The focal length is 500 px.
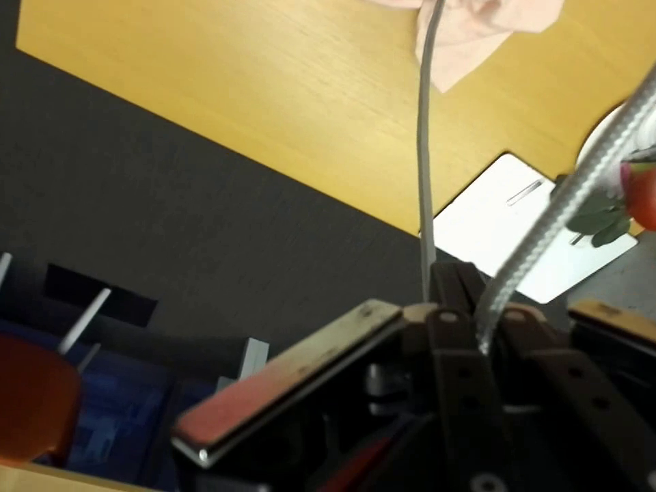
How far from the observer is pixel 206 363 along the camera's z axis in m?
2.432

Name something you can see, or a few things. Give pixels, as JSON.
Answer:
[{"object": "lace", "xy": [592, 169]}]

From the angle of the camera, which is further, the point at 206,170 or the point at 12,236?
the point at 12,236

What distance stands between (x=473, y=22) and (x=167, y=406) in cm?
231.7

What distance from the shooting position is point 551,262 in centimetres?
82.0

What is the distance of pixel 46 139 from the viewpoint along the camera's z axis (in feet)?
5.300

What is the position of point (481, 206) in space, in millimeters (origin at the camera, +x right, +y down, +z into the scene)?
(237, -62, 756)

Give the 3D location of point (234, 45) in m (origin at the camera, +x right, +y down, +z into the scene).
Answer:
(-0.113, -0.244, 0.623)

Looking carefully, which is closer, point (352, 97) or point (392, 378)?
point (392, 378)

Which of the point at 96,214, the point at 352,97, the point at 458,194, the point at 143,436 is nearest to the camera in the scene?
the point at 352,97

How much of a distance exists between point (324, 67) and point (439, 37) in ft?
0.490

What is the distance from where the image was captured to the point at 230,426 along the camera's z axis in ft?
0.284

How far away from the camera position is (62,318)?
2.249m

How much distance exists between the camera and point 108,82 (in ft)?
2.201

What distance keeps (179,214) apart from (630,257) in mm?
1428

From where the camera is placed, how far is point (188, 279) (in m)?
2.023

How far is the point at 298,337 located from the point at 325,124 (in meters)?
1.664

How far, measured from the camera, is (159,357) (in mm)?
2413
